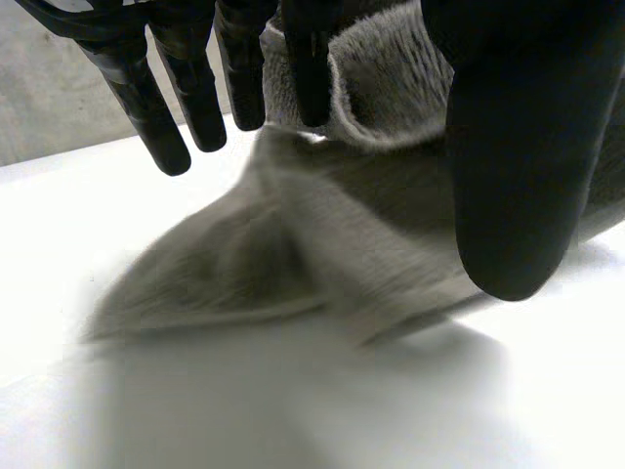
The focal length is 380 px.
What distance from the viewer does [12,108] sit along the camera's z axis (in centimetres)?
52.0

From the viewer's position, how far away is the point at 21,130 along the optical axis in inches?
20.98

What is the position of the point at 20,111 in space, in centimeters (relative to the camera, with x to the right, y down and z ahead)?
(-40.6, -17.5, 52.7)

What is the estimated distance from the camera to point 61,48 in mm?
539

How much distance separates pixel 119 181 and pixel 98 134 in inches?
12.65

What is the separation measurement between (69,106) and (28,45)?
3.37 inches

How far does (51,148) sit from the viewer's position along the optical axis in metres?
0.560

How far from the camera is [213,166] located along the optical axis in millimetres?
344

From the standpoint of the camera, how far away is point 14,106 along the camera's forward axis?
1.709ft

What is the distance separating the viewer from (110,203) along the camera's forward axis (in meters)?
0.288

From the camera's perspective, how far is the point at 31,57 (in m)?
0.520

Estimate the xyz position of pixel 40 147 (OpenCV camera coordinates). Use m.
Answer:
(-0.396, -0.132, 0.551)

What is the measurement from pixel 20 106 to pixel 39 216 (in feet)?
1.182

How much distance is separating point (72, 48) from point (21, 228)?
42.1 centimetres

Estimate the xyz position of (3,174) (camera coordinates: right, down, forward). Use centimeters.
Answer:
(-36.9, -7.5, 45.2)

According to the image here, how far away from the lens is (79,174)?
1.261 feet
